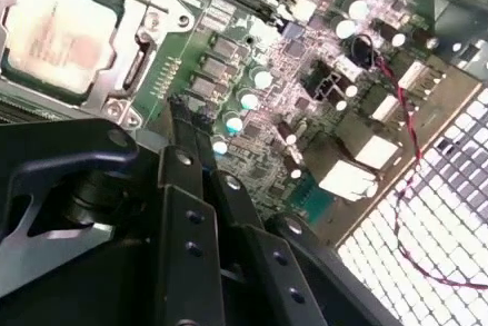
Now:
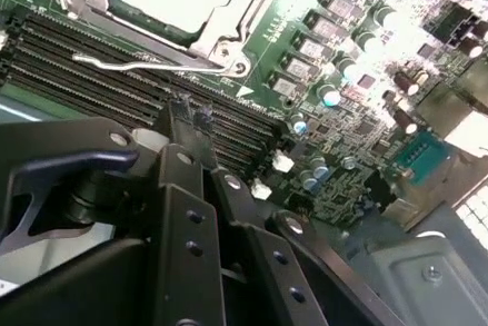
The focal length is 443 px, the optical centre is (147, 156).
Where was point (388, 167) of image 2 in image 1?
[286, 207]
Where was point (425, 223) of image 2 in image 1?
hidden
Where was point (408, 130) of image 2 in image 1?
[293, 175]
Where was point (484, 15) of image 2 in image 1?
[347, 72]
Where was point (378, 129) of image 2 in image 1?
[271, 173]
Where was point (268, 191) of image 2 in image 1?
hidden
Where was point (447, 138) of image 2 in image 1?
[321, 185]
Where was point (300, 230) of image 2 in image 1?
on the gripper
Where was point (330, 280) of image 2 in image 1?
on the gripper
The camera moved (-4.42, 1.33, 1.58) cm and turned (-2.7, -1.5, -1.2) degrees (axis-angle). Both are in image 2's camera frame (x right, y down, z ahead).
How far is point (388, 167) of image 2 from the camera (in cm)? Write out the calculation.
Match in image 1: (286, 207)
Lens distortion: small
Without the rotation = (286, 207) rotated by (2.7, 1.5, 1.2) degrees = (297, 189)
Shift in x = 297 - 388 = -91 px
Pixels from centre = 297 - 147 = 150 px
Depth = (focal length * move right - pixels from centre * move ahead) / shift = (443 * (-4.42) - 150 * 1.58) / (-91) = (-1958.06 - 237) / (-91) = -2195.06 / (-91) = 24.1 cm
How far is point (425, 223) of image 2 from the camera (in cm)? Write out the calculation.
Match in image 1: hidden, so can't triangulate
Estimated depth ≈ 21.7 cm
